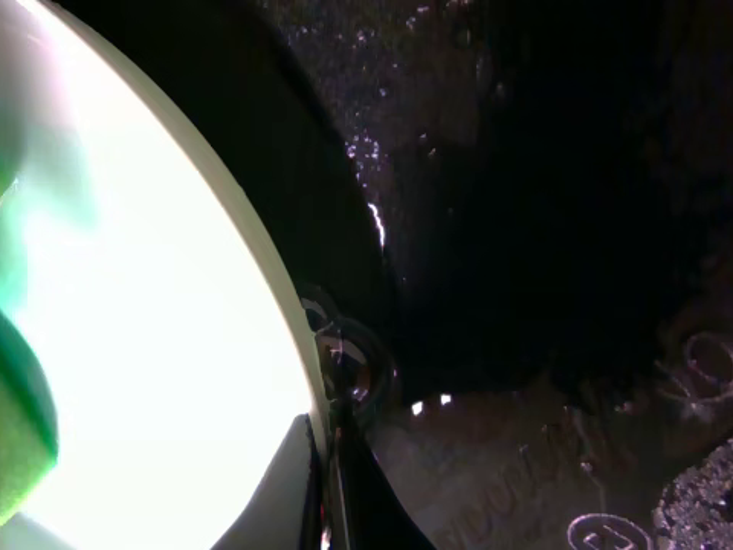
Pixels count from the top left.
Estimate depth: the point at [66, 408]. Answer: 12.4 cm
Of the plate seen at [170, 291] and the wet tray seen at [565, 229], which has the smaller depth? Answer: the wet tray
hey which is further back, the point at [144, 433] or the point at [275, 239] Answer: the point at [144, 433]
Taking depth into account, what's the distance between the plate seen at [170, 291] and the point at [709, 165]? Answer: 9.1 cm
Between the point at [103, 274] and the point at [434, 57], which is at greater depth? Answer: the point at [103, 274]
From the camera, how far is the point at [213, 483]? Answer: 11.9 cm
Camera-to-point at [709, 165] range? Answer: 6.8 cm
